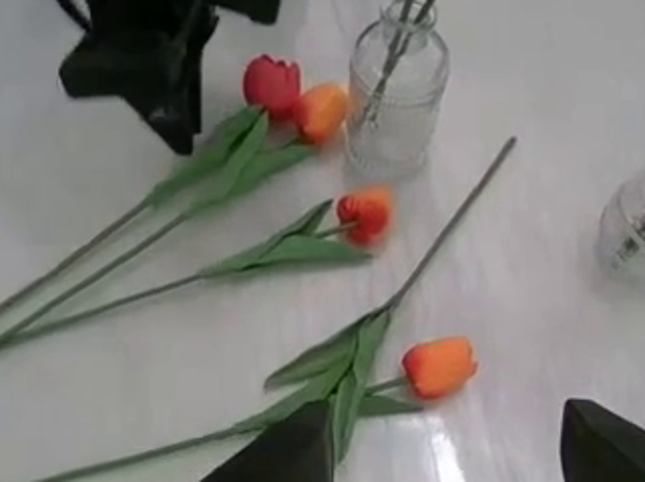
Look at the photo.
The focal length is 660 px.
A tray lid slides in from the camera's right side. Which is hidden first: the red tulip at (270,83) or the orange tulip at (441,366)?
the orange tulip

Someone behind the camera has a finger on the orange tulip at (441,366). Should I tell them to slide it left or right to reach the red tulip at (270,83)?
left

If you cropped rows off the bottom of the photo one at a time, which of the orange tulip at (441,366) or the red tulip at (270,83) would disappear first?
the orange tulip

